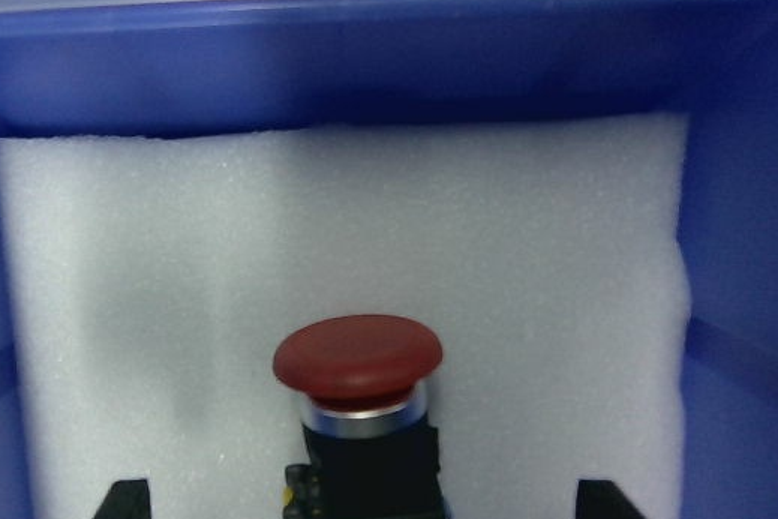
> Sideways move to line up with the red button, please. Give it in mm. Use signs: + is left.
4
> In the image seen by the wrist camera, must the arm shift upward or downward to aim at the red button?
up
